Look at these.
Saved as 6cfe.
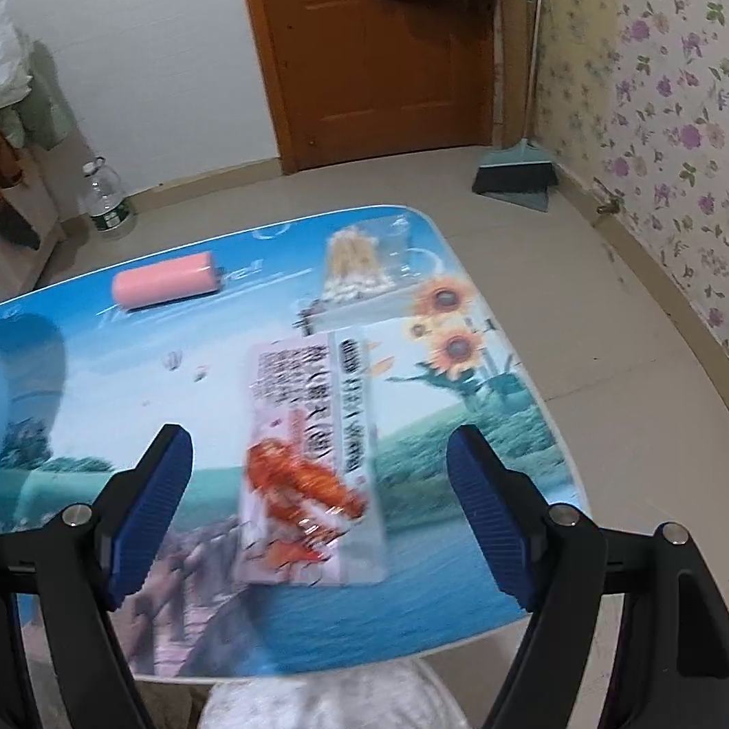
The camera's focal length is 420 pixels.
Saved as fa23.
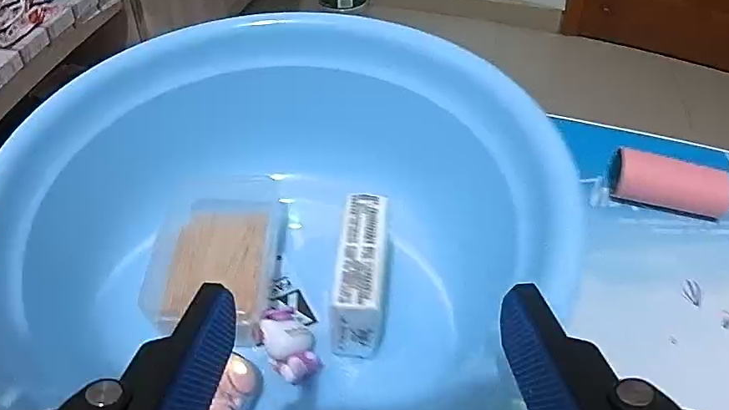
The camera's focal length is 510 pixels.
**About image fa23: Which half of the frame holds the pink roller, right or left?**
right

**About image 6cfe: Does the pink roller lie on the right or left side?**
left

